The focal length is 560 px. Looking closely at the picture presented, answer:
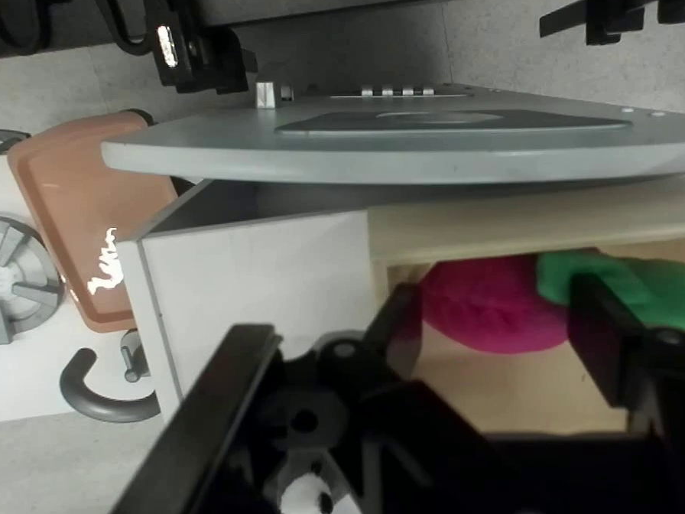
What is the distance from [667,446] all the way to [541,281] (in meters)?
0.090

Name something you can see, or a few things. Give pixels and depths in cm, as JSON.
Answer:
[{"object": "toy", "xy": [491, 318], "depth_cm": 17.3}]

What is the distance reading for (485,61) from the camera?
94.7 cm

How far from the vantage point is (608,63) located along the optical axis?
36.44 inches

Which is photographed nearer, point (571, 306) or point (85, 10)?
point (571, 306)

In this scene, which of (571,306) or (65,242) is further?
(65,242)

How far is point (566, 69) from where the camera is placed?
936 millimetres

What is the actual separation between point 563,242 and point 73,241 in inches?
23.16

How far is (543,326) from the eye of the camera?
0.561 ft

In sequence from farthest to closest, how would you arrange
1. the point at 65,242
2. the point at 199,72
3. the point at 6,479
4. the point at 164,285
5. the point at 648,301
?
the point at 6,479 → the point at 65,242 → the point at 199,72 → the point at 164,285 → the point at 648,301

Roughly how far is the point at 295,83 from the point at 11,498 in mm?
1095

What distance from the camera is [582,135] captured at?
0.178 m

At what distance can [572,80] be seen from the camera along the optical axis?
3.083 ft

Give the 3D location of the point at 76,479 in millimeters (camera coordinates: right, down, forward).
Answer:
(-574, 483, 1286)

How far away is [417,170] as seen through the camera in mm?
158

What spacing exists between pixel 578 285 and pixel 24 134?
2.424ft

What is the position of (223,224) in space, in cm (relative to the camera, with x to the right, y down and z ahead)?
(-4.8, -1.3, 23.3)

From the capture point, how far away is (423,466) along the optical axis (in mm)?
89
